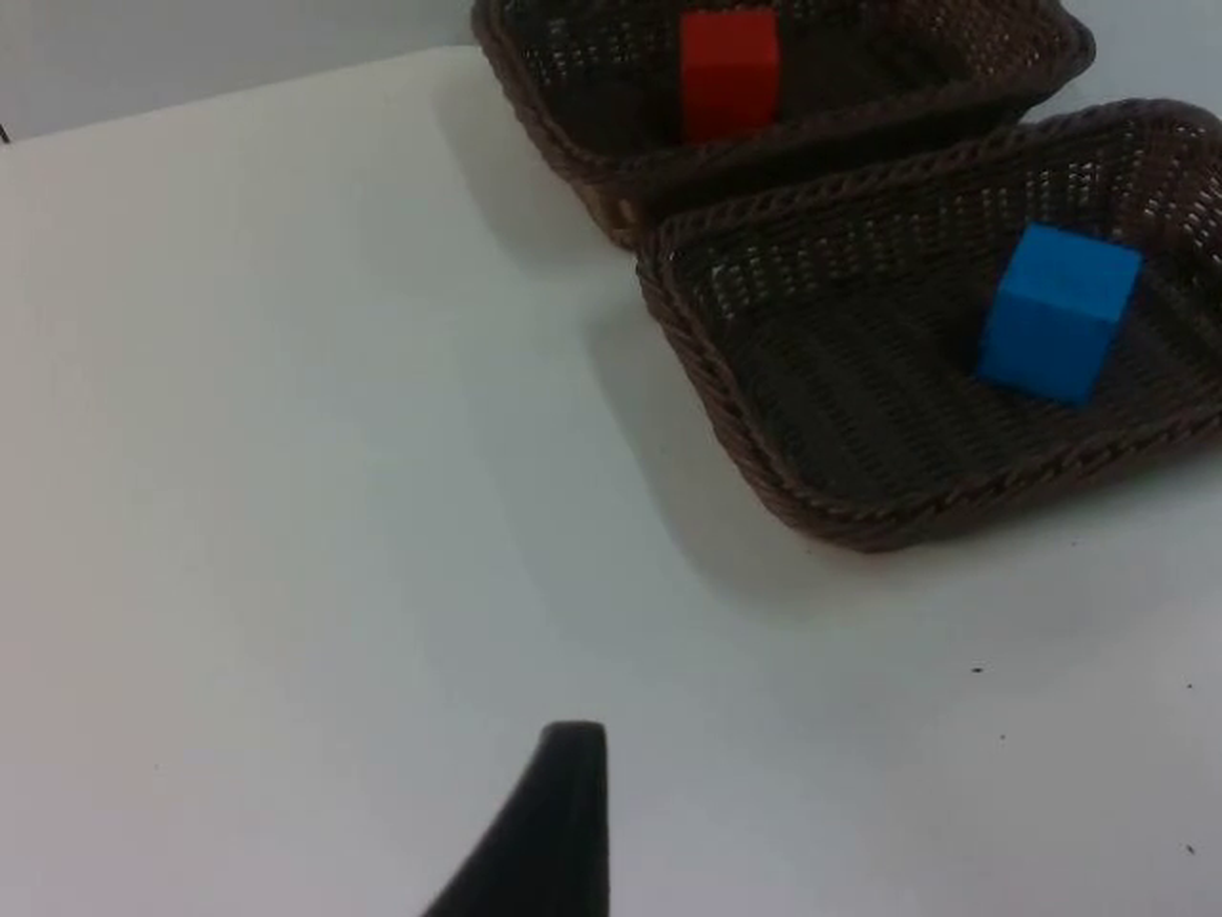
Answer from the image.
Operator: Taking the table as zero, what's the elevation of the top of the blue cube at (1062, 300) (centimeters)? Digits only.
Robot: 6.5
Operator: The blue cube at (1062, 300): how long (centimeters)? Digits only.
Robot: 6.9
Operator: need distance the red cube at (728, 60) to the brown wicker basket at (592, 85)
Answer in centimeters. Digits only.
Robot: 10.7
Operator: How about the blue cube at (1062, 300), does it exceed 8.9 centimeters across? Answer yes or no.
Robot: No
